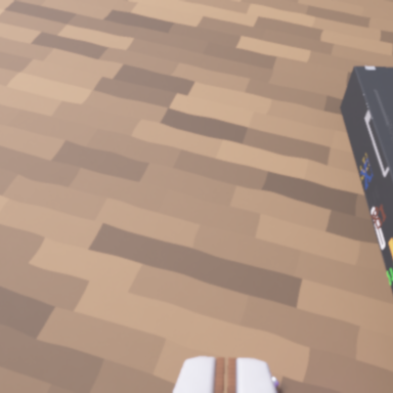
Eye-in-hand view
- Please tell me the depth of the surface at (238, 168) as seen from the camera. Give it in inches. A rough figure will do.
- 11in
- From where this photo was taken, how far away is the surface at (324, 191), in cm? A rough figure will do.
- 28cm
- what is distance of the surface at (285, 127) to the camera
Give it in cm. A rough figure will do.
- 31cm
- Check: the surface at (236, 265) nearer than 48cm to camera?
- yes
